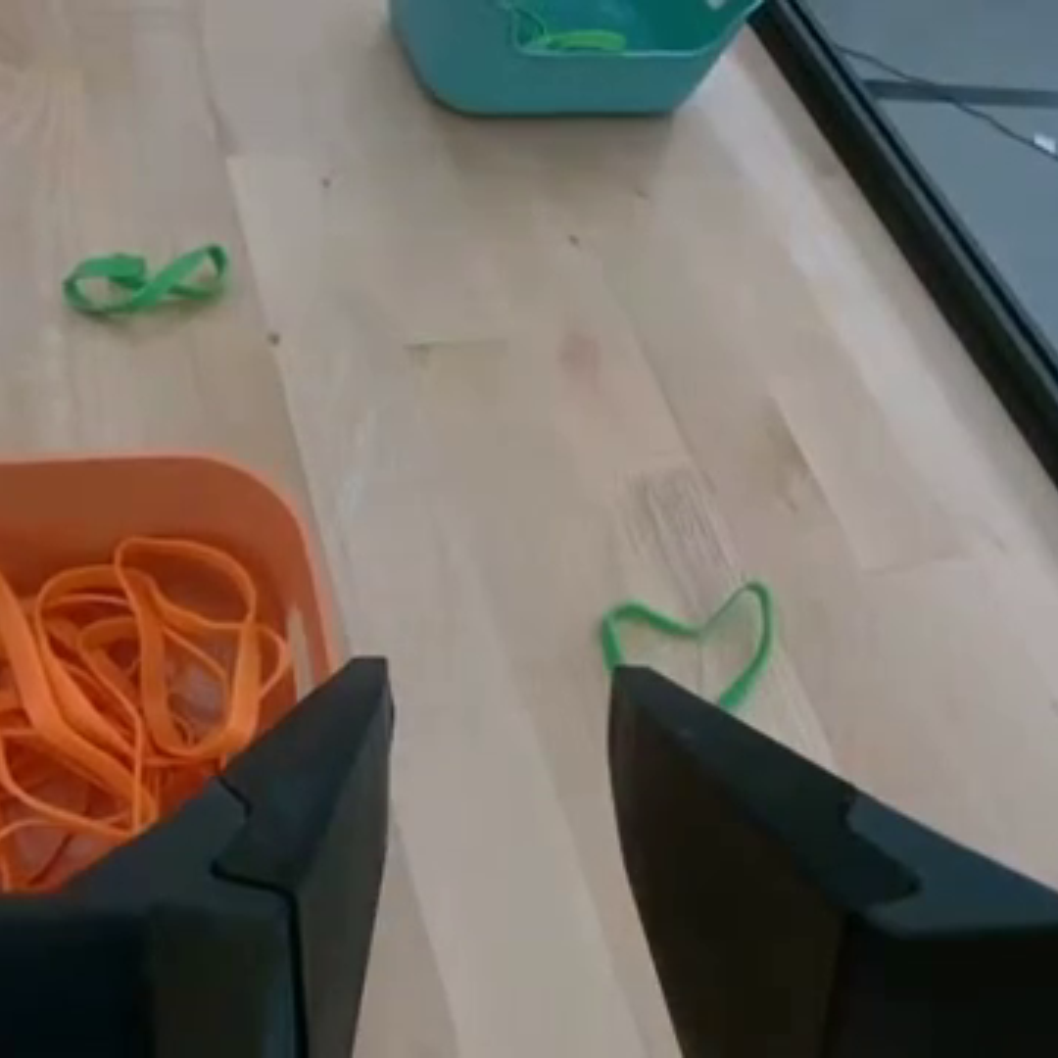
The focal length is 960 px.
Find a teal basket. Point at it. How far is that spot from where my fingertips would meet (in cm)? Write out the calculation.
Where the fingertips would meet: pixel (510, 695), depth ≈ 10.9 cm
Teal basket: pixel (509, 57), depth ≈ 38.2 cm
Ahead = object depth − fingertip depth = 38.2 − 10.9 = 27.3 cm
Right of the fingertips ≈ 2.7 cm
Down from the fingertips ≈ -21.0 cm
Straight-line distance = √(ahead² + right² + down²) = √(27.3² + 2.7² + (-21.0)²) = 34.5 cm
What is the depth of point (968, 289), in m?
0.410
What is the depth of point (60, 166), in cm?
34.2
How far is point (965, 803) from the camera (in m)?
0.295
